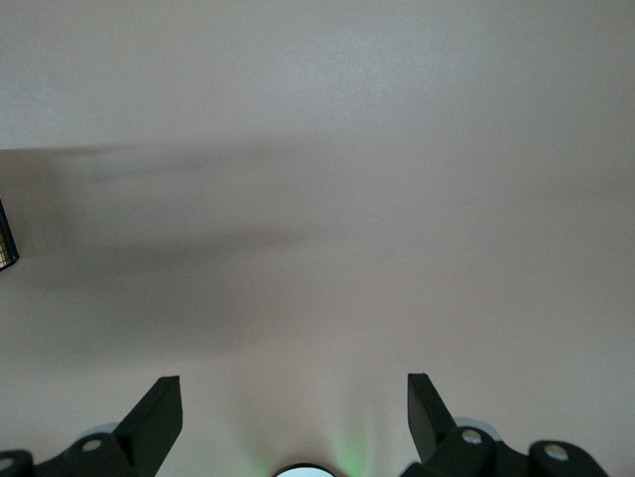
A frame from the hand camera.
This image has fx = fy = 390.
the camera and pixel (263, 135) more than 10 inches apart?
Yes.
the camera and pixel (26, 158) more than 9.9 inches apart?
Yes.
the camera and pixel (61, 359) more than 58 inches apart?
No.
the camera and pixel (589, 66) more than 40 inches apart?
No.
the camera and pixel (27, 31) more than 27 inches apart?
No.
